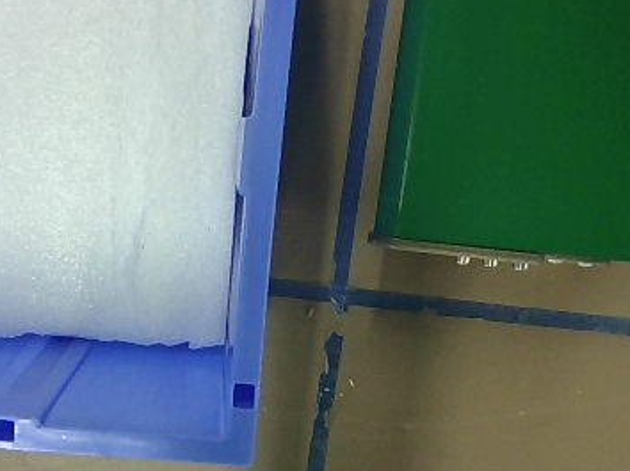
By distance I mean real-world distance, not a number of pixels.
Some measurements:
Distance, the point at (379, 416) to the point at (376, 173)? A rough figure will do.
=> about 140mm
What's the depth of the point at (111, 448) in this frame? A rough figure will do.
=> about 321mm
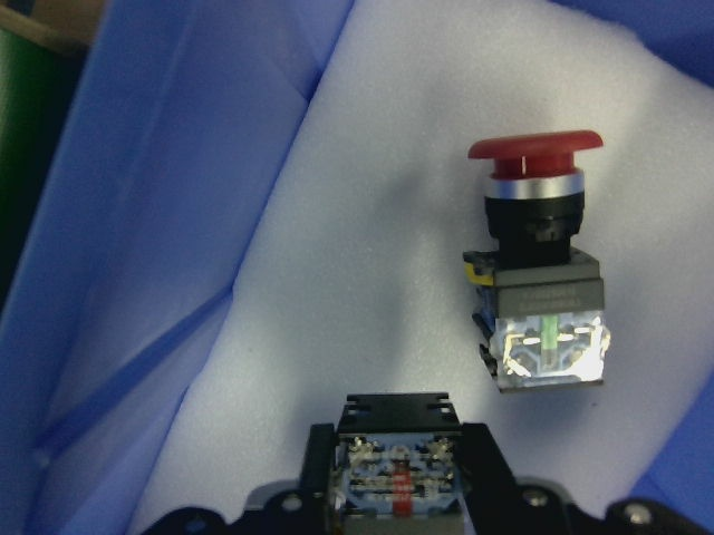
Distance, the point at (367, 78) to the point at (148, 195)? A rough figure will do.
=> about 111mm
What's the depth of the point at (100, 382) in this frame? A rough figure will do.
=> about 102mm
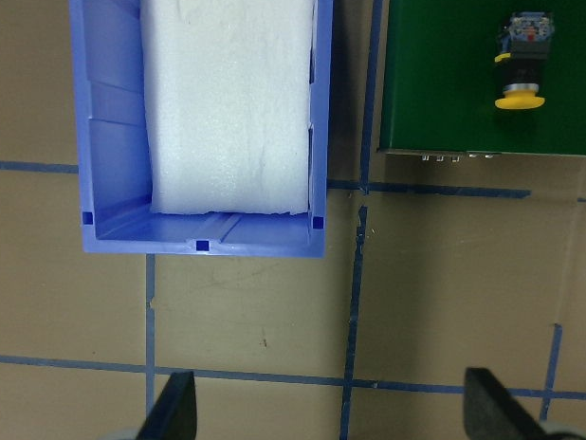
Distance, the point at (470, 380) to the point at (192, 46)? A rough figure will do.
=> about 402mm
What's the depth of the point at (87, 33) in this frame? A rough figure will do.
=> about 343mm
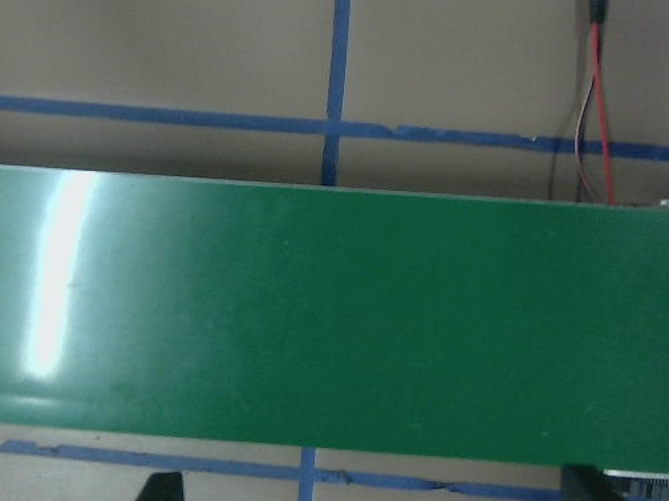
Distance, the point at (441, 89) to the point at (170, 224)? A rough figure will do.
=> about 195mm
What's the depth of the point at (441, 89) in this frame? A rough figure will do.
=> about 405mm
